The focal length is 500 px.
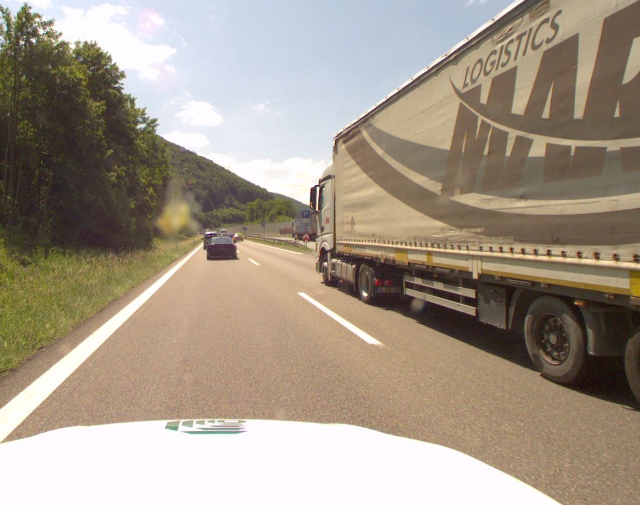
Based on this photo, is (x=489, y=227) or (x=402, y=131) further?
(x=402, y=131)

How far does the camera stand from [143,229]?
40.2 meters

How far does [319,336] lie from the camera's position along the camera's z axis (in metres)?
7.64

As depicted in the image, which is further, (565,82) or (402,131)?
(402,131)

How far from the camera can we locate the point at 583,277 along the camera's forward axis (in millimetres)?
5260

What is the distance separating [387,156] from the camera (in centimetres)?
981

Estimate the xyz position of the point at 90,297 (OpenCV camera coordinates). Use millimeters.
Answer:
(-4970, 991, 9969)

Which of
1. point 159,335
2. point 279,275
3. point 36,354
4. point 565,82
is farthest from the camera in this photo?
point 279,275

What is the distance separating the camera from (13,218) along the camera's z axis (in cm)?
2246

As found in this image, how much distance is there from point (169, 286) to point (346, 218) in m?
5.84

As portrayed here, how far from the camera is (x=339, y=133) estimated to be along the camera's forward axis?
12.7m

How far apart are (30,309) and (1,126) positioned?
2280 centimetres

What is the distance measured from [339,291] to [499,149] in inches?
299

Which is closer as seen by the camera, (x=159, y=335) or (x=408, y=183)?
(x=159, y=335)

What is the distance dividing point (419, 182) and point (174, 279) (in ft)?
34.9

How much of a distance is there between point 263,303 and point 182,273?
9641mm

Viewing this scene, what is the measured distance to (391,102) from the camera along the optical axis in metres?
9.51

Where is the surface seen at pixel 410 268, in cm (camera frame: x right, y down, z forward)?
(140, 26, 910)

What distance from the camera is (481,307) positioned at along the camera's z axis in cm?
711

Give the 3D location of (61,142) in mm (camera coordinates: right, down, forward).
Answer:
(-13110, -5501, 22839)

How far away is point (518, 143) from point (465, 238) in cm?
153

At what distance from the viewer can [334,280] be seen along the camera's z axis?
13.9 meters

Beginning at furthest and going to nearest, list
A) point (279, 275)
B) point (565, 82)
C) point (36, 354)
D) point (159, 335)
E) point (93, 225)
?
point (93, 225)
point (279, 275)
point (159, 335)
point (36, 354)
point (565, 82)
